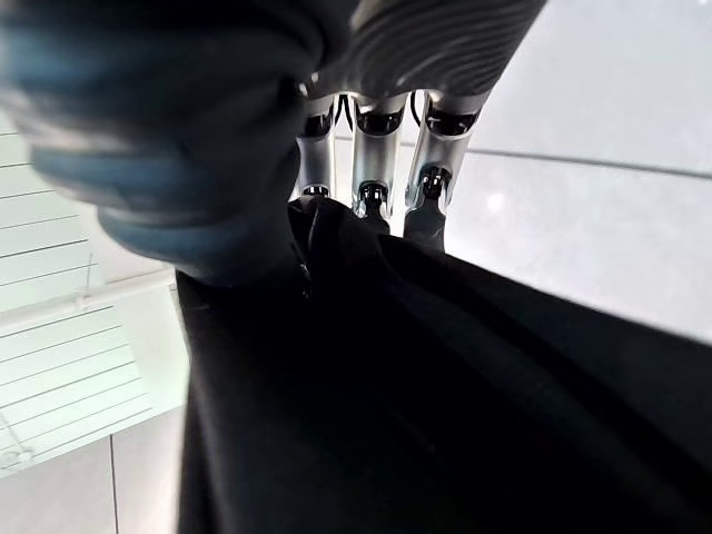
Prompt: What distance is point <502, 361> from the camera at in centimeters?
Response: Close to 7.0 cm.

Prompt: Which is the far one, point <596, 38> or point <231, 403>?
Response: That would be point <596, 38>.

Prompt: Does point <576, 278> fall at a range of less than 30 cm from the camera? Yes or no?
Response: no

